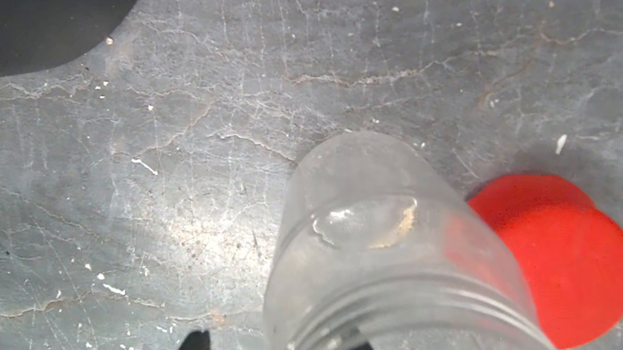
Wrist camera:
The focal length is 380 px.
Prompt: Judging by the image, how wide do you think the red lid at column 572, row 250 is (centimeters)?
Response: 4.0

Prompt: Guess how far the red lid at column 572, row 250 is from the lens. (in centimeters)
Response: 15.9

